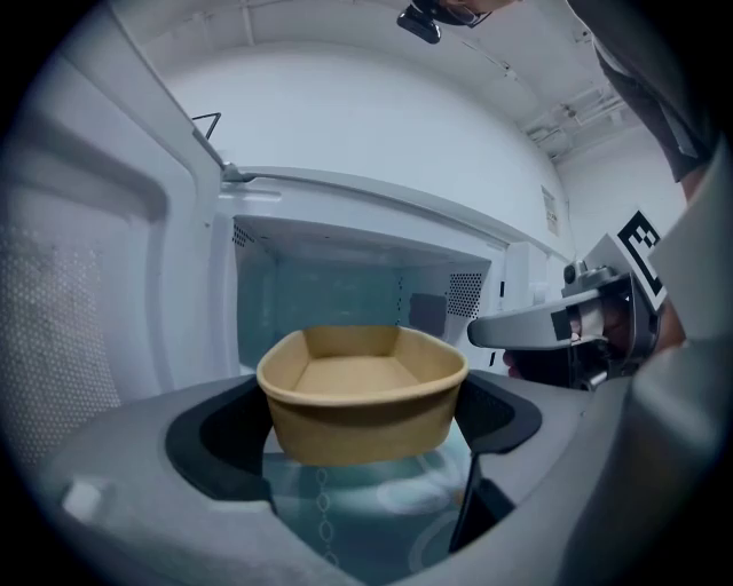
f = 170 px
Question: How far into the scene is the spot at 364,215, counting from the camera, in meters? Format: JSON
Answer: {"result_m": 0.136}

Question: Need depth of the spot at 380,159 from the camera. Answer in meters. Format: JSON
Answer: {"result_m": 0.819}

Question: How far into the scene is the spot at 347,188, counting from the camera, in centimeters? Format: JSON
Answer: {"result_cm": 12.7}

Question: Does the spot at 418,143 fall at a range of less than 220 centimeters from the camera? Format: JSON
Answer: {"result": true}

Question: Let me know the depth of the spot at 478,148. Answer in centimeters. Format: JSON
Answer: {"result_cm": 100.2}

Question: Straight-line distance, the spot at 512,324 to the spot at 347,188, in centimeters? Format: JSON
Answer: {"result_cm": 16.6}

